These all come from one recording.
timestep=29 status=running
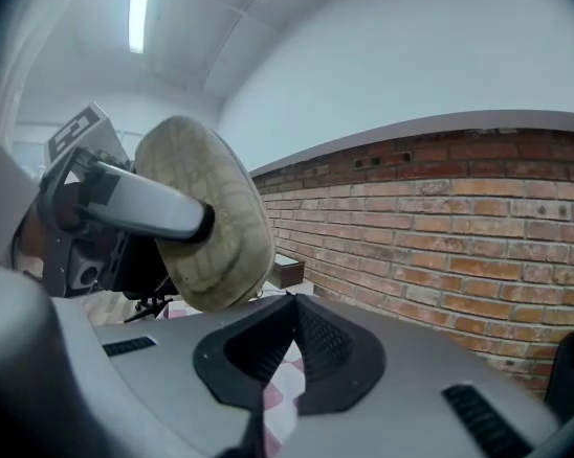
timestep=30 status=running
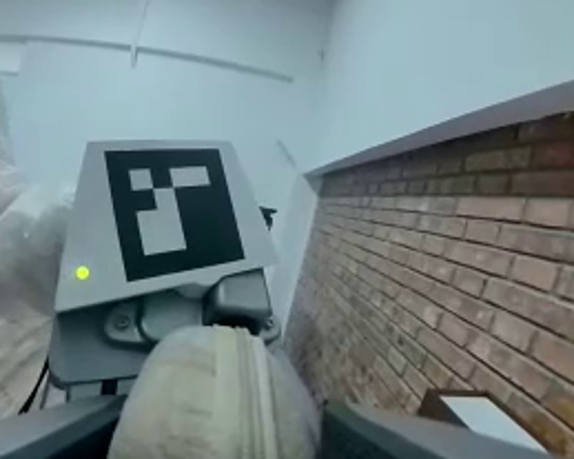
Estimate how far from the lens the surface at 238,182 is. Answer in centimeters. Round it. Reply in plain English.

Maybe 15 centimetres.

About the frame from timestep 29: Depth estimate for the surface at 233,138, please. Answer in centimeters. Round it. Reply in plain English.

About 144 centimetres from the camera.

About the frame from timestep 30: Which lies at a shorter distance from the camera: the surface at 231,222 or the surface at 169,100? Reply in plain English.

The surface at 231,222 is in front.

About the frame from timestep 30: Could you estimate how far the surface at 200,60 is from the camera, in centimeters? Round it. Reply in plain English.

It's 221 centimetres away.

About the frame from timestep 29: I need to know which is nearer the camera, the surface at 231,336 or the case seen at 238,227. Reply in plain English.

The surface at 231,336 sits closer.

